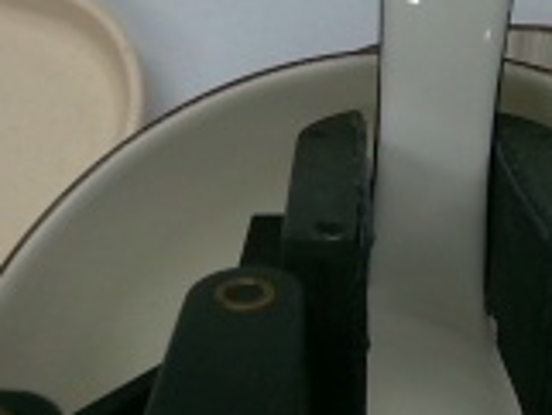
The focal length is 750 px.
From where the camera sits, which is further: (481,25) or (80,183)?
(80,183)

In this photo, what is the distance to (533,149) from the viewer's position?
8.2 centimetres

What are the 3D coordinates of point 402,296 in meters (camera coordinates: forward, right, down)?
(0.088, 0.015, 0.010)

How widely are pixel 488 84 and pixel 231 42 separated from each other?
11.0 centimetres

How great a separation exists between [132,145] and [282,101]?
0.081ft

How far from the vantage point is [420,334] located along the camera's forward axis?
8.9 cm

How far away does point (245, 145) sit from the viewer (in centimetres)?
8.7

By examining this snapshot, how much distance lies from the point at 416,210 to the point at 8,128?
122 millimetres

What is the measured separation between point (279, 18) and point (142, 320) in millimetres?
108

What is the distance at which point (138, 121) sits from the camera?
0.544 feet

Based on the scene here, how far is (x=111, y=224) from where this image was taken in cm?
10.2

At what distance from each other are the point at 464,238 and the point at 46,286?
2.07 inches

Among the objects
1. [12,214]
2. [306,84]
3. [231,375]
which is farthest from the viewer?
[12,214]

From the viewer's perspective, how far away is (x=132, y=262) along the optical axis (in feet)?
0.348

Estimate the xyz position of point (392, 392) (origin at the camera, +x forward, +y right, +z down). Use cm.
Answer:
(9.0, 1.4, 2.2)

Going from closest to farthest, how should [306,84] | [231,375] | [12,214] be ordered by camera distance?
[231,375], [306,84], [12,214]

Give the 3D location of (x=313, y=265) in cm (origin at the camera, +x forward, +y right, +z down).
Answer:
(7.3, 0.4, 0.5)

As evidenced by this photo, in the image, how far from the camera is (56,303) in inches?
3.96

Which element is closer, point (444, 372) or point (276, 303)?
point (276, 303)

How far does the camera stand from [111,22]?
0.172 metres

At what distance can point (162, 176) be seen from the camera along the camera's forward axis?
103 millimetres

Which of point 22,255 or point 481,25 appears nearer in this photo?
point 481,25
